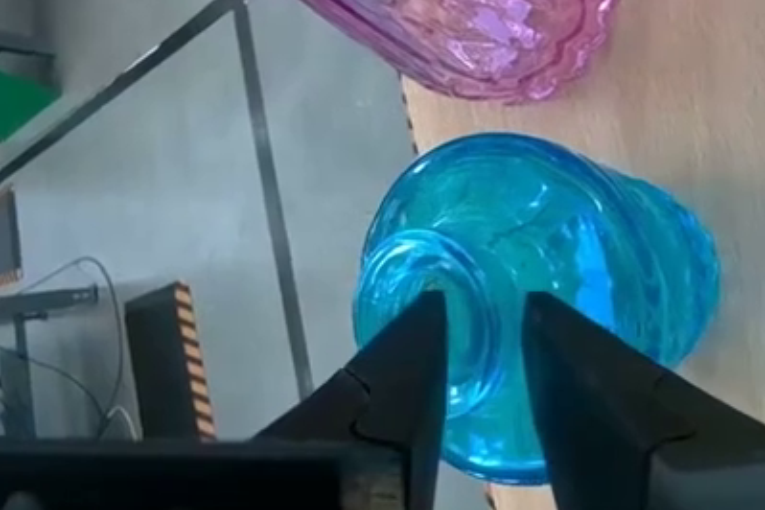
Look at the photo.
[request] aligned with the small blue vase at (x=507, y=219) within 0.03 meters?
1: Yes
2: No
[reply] 1
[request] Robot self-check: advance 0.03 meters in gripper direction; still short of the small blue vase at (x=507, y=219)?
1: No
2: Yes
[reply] 1
